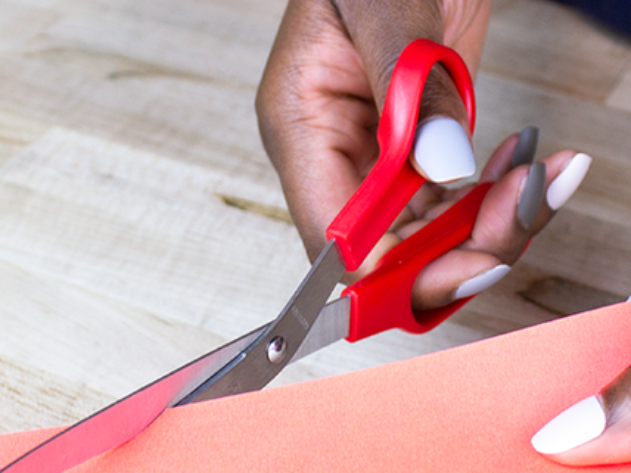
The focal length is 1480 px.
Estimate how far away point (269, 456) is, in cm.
35.9
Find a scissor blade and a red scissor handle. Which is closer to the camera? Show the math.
Scissor blade: at (130, 416), depth: about 35.4 cm
Red scissor handle: at (394, 152), depth: about 40.8 cm
Comparison: 35.4 < 40.8
Closer: scissor blade
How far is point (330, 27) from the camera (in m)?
0.469
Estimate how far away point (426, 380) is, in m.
0.376
